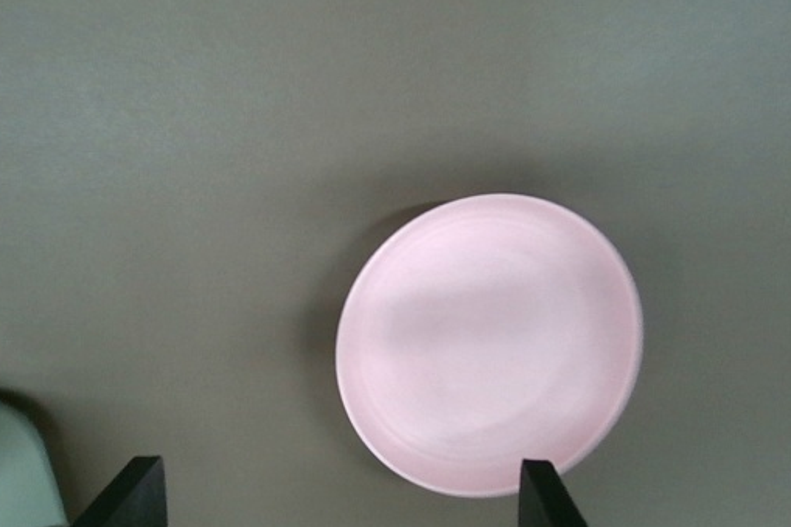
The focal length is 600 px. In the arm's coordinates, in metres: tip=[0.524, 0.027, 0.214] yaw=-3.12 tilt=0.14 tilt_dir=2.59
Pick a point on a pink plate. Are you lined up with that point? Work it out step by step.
Pink plate: pixel (491, 342)
Where the gripper would land: (322, 308)
Offset right in the picture ≈ 0.111 m
Offset up in the picture ≈ -0.027 m
Picture right, in the arm's axes = (cos(yaw), sin(yaw)) = (cos(-3.12), sin(-3.12)) = (-1.000, -0.022)
Picture up, in the arm's axes = (-sin(yaw), cos(yaw)) = (0.022, -1.000)
Move = offset right * picture right + offset up * picture up = 0.111 * (-1.000, -0.022) + (-0.027) * (0.022, -1.000) = (-0.112, 0.025) m
Target = tip + move = (0.524, 0.027) + (-0.112, 0.025) = (0.412, 0.052) m
Length of the move = sqrt((-0.112)^2 + 0.025^2) = 0.115 m
Lined up (within 0.02 m)? 0.115 >= 0.02, so no
